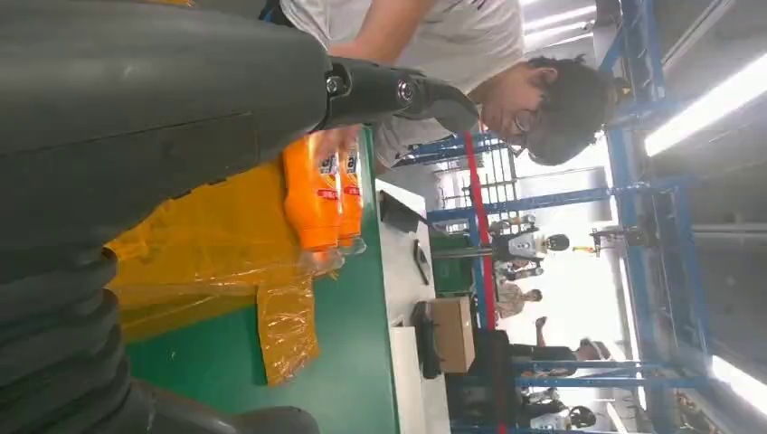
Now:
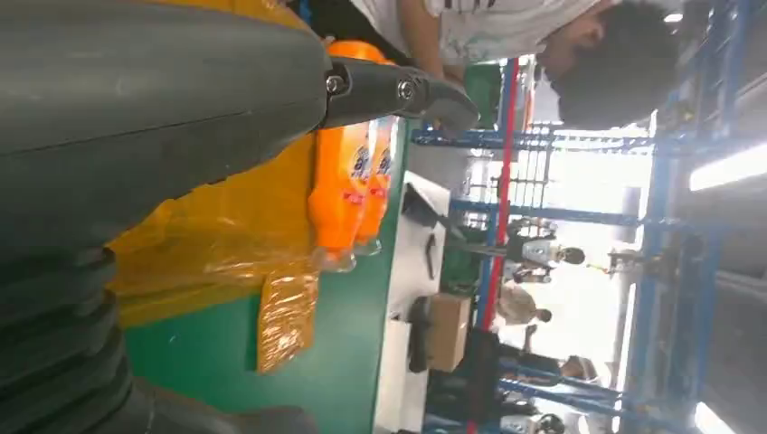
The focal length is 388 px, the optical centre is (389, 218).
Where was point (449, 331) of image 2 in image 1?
[455, 329]
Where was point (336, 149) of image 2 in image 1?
[304, 156]
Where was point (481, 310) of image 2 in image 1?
[483, 312]
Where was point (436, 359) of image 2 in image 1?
[448, 360]
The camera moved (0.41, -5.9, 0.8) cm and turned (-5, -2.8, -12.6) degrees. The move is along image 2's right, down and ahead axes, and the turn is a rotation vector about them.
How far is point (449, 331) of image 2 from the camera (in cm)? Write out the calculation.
Same point in image 1: (455, 329)
Lens distortion: small
Without the rotation = (455, 329) rotated by (5, 2.8, 12.6) degrees = (451, 308)
Shift in y = 308 - 331 = -23 px
Pixels from centre = 308 - 218 = 90 px
Depth = (focal length * move down - pixels from centre * move ahead) / shift = (388 * (-5.9) - 90 * 0.8) / (-23) = (-2289.2 - 72) / (-23) = -2361.2 / (-23) = 102.7 cm
